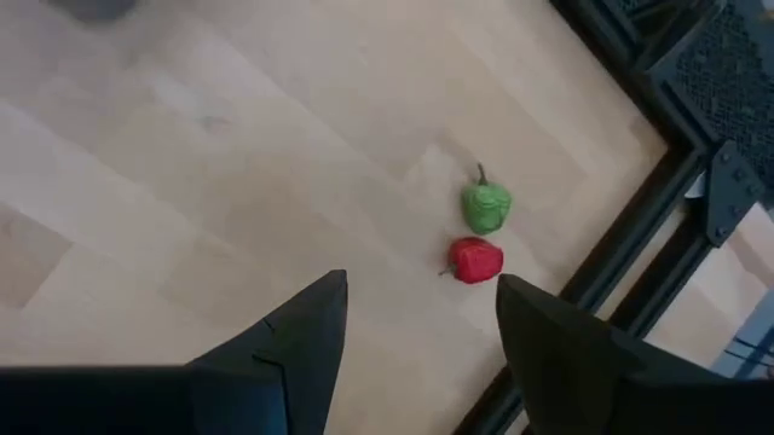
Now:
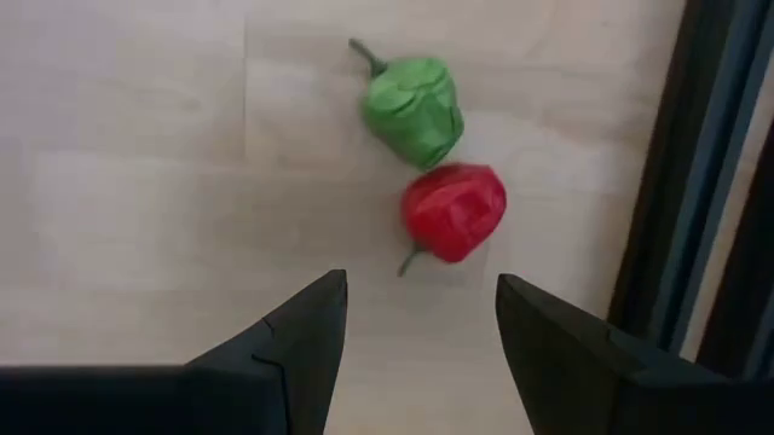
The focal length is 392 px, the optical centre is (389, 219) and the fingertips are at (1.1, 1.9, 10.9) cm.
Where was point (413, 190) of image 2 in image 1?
[464, 240]
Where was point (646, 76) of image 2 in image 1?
[578, 251]
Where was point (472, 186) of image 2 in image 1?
[490, 253]
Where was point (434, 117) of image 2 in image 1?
[495, 215]
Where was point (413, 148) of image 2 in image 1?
[476, 222]
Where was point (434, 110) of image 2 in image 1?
[497, 213]
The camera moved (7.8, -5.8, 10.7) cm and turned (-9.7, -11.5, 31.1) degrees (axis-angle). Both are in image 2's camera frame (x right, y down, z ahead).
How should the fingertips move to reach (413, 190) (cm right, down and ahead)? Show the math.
Match in image 1: (464, 240)
Lens distortion: small
Without the rotation = (464, 240) rotated by (9.7, 11.5, -31.1) degrees = (530, 109)
Disparity in x = 530 - 413 = 117 px
Pixels from centre = 530 - 389 = 141 px
Depth = (focal length * move right - pixels from centre * move ahead) / disparity = (392 * 7.8 - 141 * 10.7) / 117 = (3057.6 - 1508.7) / 117 = 1548.9 / 117 = 13.2 cm
Right of the camera = (x - centre x) * depth / focal length = (413 - 389) * 13.2 / 392 = 0.8 cm
Down from the camera = (y - centre y) * depth / focal length = (190 - 219) * 13.2 / 392 = -1.0 cm
Offset = (right, down, depth) - fingertips = (0.8, -1.0, 13.2) - (1.1, 1.9, 10.9) = (-0.3, -2.9, 2.3) cm
Would the fingertips close on that exact spot? no
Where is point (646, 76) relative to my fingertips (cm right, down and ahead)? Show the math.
Match in image 1: (578, 251)
Lens distortion: small
Without the rotation = (578, 251) rotated by (9.7, 11.5, -31.1) degrees = (658, 46)
Disparity in y = 46 - 76 = -30 px
Pixels from centre = 46 - 219 = -173 px
Depth = (focal length * move down - pixels from centre * move ahead) / disparity = (392 * (-5.8) - (-173) * 10.7) / (-30) = (-2273.6 - (-1851.1)) / (-30) = -422.5 / (-30) = 14.1 cm
Right of the camera ~ 9.4 cm
Down from the camera ~ -5.2 cm
Offset = (right, down, depth) - fingertips = (9.4, -5.2, 14.1) - (1.1, 1.9, 10.9) = (8.3, -7.1, 3.2) cm
Would the fingertips close on that exact spot? no
